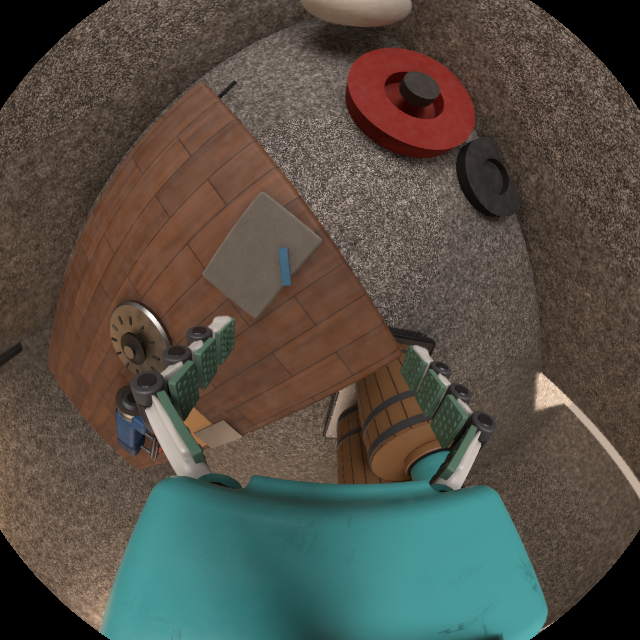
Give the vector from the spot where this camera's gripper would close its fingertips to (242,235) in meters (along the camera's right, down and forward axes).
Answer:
(-0.155, -0.185, 0.269)

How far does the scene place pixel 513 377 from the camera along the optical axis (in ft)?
4.705

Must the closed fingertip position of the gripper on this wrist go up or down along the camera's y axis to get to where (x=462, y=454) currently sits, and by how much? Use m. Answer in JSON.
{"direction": "down", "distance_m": 0.031}

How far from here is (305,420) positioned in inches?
61.52

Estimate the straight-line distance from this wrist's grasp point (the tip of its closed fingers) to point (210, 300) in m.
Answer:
0.422

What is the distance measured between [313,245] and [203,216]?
24.7 centimetres

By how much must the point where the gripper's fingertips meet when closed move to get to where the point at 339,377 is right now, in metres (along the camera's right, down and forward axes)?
(0.046, 0.123, 0.402)

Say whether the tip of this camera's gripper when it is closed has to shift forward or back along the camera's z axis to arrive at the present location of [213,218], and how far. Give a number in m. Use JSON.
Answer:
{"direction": "forward", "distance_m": 0.266}

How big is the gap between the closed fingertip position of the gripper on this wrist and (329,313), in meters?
0.343

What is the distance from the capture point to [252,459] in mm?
1794

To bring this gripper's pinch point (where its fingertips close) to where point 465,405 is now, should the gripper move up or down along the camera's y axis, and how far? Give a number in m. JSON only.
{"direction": "down", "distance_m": 0.024}

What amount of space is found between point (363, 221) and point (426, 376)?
1.097m

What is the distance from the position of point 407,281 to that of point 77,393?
1.897m

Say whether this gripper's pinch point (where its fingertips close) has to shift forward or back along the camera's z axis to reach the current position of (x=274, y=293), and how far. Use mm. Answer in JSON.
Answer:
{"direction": "forward", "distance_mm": 313}

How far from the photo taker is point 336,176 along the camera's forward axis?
3.236 feet

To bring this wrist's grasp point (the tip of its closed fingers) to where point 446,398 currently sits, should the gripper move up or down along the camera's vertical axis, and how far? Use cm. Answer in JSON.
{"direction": "down", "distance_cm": 2.1}

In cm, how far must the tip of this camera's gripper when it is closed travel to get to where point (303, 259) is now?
31.9

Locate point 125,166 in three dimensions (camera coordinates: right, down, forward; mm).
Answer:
(-502, -396, 347)

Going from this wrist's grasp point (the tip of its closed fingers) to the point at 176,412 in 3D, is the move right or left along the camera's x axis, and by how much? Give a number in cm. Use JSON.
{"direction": "left", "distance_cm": 4.9}

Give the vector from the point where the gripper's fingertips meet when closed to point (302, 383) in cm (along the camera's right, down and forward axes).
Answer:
(-4.5, 14.0, 41.0)
